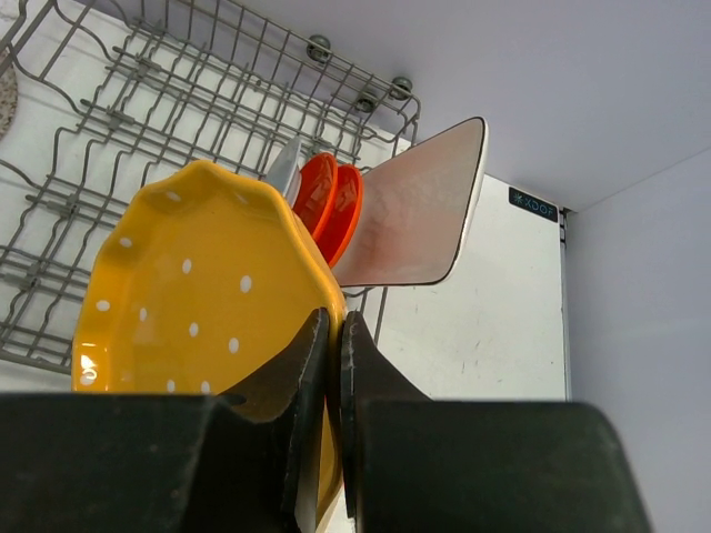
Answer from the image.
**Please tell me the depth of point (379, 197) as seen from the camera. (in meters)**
about 0.497 meters

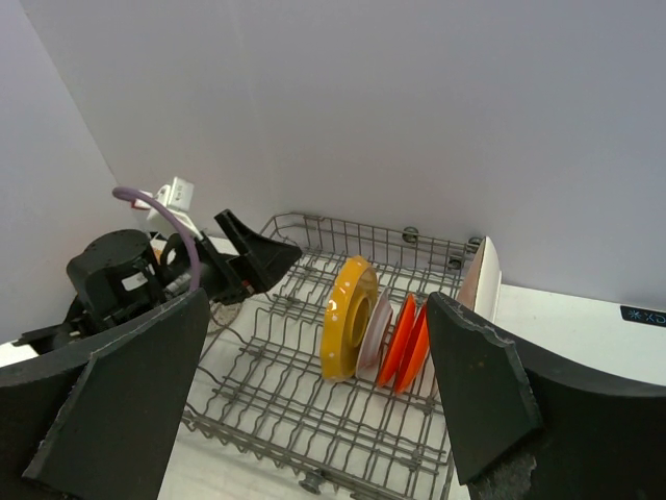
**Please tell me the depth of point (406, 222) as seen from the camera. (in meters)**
about 0.765 meters

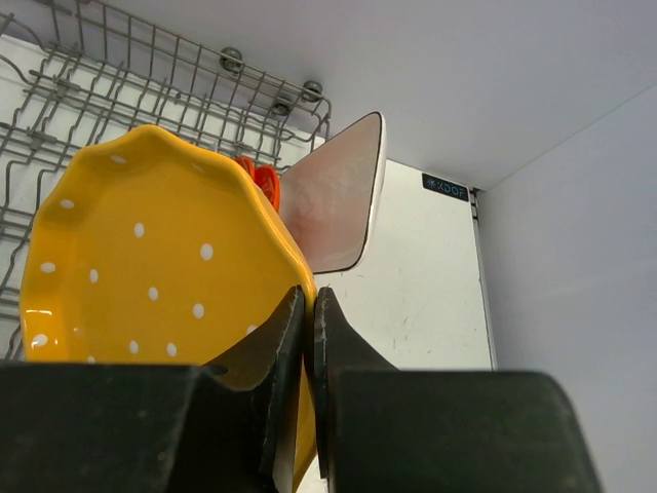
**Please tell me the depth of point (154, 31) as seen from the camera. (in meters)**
about 0.505 meters

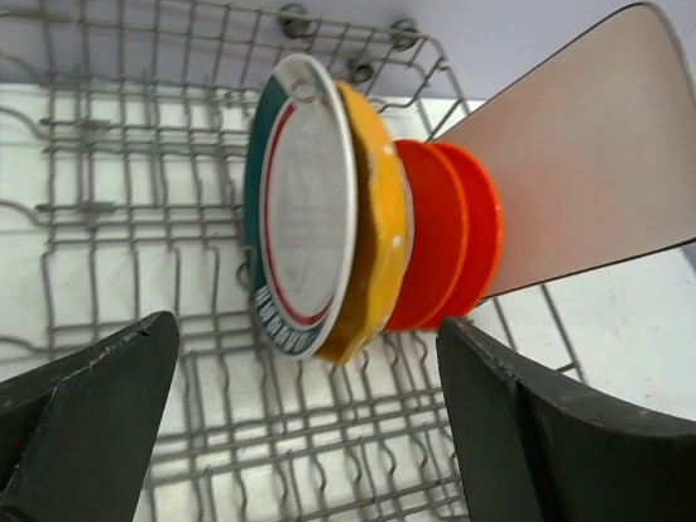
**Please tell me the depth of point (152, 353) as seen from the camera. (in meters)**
about 0.125 meters

